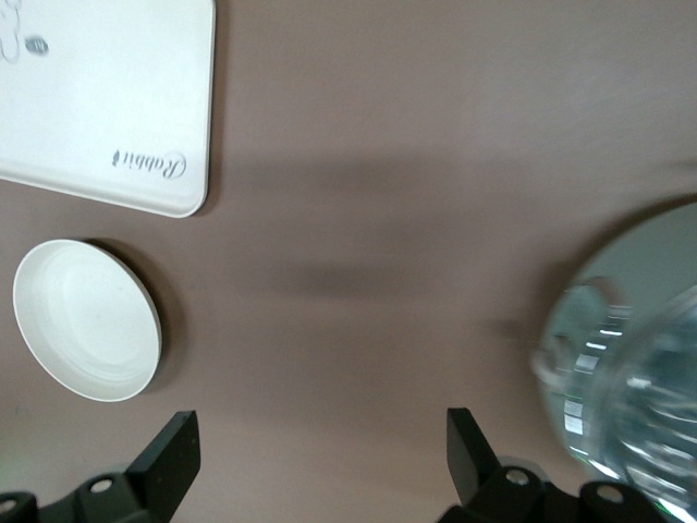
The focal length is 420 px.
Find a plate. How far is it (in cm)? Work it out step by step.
Location: (84, 320)
Opposite edges: (25, 257), (150, 382)
Span in the image = sqrt((150 - 25)^2 + (382 - 257)^2) = 177 px
Real span: about 20.3 cm
Distance = focal length * real span / span in the image = 420 * 20.3 / 177 = 48.2 cm
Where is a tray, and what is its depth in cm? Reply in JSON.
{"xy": [102, 98], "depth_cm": 40.9}
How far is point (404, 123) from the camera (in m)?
0.346
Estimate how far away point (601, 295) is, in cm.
27.1
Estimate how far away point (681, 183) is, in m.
0.306
